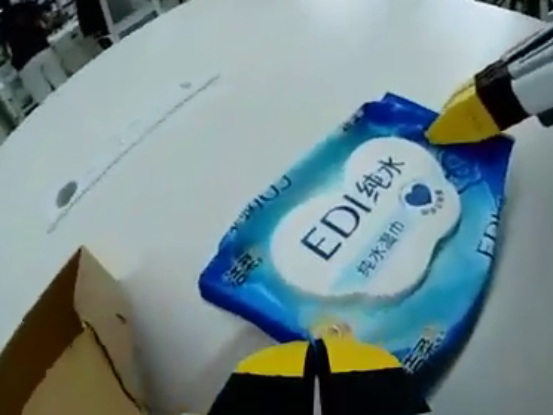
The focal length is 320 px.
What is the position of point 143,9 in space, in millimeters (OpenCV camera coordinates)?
(-1139, -1565, 2013)

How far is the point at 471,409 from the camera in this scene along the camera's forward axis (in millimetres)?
114

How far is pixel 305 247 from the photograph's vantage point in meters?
0.154

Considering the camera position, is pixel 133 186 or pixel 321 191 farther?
pixel 133 186

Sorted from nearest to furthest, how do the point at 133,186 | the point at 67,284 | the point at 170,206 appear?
the point at 67,284, the point at 170,206, the point at 133,186

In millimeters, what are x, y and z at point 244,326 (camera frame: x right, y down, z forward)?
(-21, 72, 181)

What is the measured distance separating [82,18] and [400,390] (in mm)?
2730

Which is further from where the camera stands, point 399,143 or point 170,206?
point 170,206

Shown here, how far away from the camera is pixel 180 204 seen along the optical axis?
0.256 meters

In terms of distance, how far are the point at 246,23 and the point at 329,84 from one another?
1.003ft

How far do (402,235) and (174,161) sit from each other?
227 mm

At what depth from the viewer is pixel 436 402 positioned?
0.124 metres

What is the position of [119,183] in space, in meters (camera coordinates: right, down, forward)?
(-0.166, -0.024, 0.302)

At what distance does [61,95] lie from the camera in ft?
2.006

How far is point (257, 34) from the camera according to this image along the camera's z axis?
1.456 ft

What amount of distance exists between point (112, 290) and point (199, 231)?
8.2cm

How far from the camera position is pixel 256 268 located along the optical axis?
153mm

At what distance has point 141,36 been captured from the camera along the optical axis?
68.1 centimetres

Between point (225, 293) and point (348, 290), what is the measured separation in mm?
60

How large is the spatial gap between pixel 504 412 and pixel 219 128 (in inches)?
12.84

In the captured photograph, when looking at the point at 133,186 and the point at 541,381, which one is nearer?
the point at 541,381

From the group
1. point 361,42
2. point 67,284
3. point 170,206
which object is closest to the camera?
point 67,284

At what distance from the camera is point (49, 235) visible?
0.291 metres
